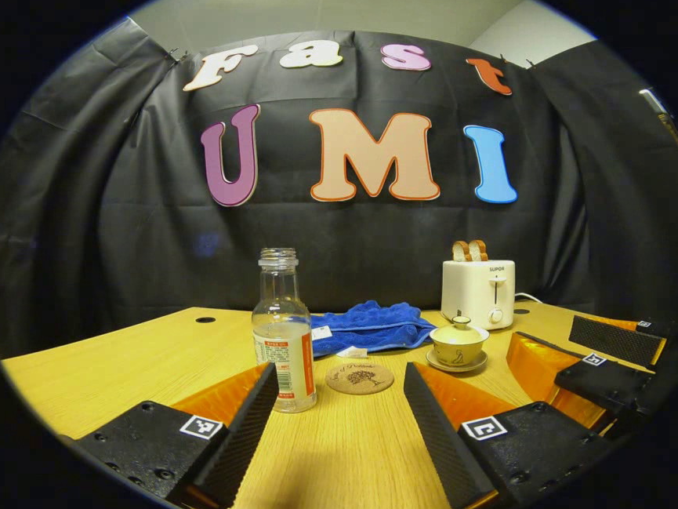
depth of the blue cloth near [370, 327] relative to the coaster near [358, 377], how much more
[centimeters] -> Approx. 11.9 cm
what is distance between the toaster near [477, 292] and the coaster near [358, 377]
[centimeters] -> Approx. 29.6 cm
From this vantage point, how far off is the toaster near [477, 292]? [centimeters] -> Approx. 43.1 cm
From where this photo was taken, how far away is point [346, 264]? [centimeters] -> Approx. 65.3 cm
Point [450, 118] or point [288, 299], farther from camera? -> Point [450, 118]
